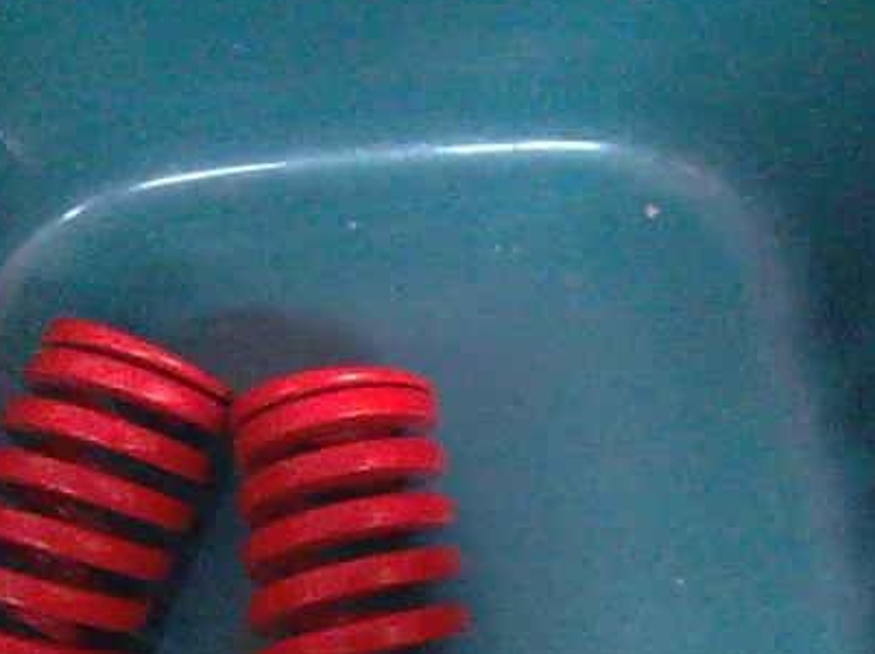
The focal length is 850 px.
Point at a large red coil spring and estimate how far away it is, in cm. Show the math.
Position in the image: (334, 454)
Edge pixels: (261, 588), (459, 559)
Apparent size = sqrt((459 - 261)^2 + (588 - 559)^2) = 200 px
Real size ≈ 2.6 cm
Distance = focal length * real size / apparent size = 850 * 2.6 / 200 = 11.1 cm
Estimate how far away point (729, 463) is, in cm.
13.7
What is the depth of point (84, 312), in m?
0.14
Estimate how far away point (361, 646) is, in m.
0.10
